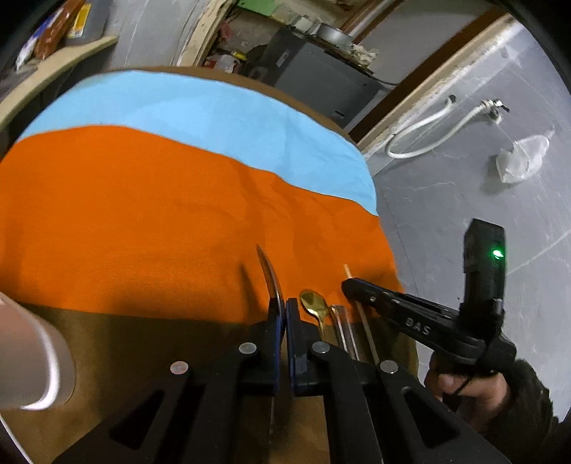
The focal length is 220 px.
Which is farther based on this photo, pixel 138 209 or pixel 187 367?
pixel 138 209

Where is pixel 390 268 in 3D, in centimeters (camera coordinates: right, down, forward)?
(14.7, 2.7, 27.4)

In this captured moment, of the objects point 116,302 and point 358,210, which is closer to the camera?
point 116,302

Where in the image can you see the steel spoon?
(270,282)

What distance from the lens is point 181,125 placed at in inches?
6.78

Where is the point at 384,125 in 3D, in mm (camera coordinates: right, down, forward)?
(391, -467, 676)

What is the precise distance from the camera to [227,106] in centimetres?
21.7

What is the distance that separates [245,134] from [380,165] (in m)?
0.788

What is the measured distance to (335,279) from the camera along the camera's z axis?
20.6 centimetres

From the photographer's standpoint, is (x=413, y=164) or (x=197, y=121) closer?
(x=197, y=121)

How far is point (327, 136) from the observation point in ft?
1.026

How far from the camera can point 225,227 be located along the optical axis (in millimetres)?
162

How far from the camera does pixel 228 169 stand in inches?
7.37

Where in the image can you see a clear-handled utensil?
(343, 330)

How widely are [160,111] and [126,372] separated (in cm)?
22.1

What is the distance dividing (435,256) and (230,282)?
71.7cm

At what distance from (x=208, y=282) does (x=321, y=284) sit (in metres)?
0.101

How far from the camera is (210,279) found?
5.52 inches

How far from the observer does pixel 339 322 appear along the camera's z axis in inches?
7.10
